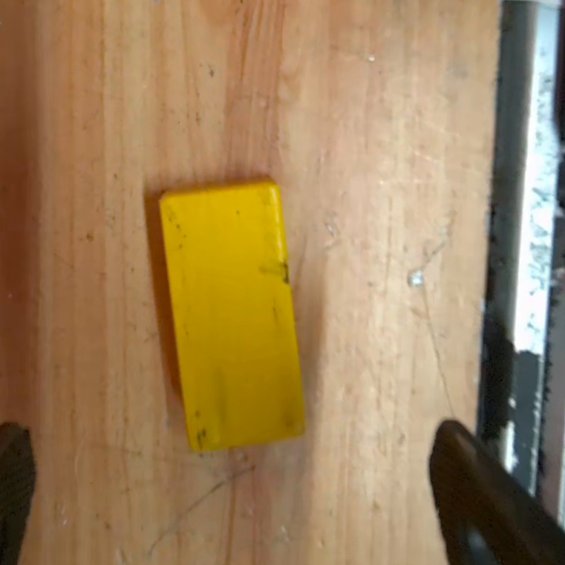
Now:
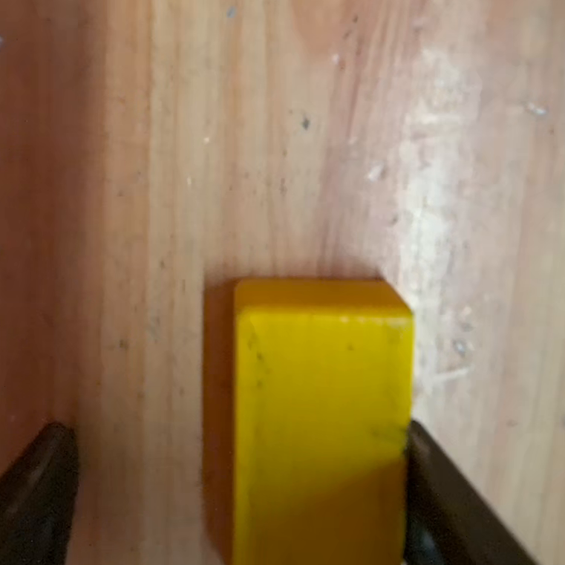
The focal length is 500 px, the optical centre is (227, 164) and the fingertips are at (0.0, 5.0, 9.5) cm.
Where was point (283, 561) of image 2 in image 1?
[214, 372]
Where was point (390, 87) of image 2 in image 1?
[268, 46]
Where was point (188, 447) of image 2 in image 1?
[139, 312]
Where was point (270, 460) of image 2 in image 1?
[194, 299]
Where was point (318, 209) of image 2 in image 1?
[223, 133]
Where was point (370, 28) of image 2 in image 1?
[252, 6]
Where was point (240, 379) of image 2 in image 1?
[167, 245]
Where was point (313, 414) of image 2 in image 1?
[219, 262]
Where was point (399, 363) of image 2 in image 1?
[271, 217]
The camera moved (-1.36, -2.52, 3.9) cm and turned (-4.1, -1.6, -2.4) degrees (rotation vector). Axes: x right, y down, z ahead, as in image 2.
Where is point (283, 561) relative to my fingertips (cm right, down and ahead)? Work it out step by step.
In image 1: (214, 372)
Lens distortion: small
With the camera's turn undone = (214, 372) rotated by (4.1, 1.6, 2.4) degrees = (220, 331)
Disparity in y = 331 − 561 = -230 px
Pixels from centre = 331 − 164 = 167 px
Depth = (focal length × move down − pixels from centre × move ahead) ÷ disparity = (500 × (-2.52) − 167 × 3.9) ÷ (-230) = (-1260 − 651.3) ÷ (-230) = -1911.3 ÷ (-230) = 8.3 cm
Right of the camera ≈ 0.9 cm
Down from the camera ≈ 6.2 cm
From the fingertips = (right, down, depth) − fingertips = (0.9, 6.2, 8.3) − (0.0, 5.0, 9.5) = (0.9, 1.2, -1.2) cm
Between the fingers? yes
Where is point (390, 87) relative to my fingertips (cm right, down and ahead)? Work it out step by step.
In image 1: (268, 46)
Lens distortion: small
With the camera's turn undone = (268, 46) rotated by (4.1, 1.6, 2.4) degrees = (289, 9)
Disparity in x = 289 − 390 = -101 px
Pixels from centre = 289 − 227 = 62 px
Depth = (focal length × move right − pixels from centre × move ahead) ÷ disparity = (500 × (-1.36) − 62 × 3.9) ÷ (-101) = (-680 − 241.8) ÷ (-101) = -921.8 ÷ (-101) = 9.1 cm
Right of the camera = (x − centre x) × depth ÷ focal length = (390 − 227) × 9.1 ÷ 500 = 3.0 cm
Down from the camera = (y − centre y) × depth ÷ focal length = (87 − 164) × 9.1 ÷ 500 = -1.4 cm
From the fingertips = (right, down, depth) − fingertips = (3.0, -1.4, 9.1) − (0.0, 5.0, 9.5) = (3.0, -6.4, -0.4) cm
Between the fingers? no
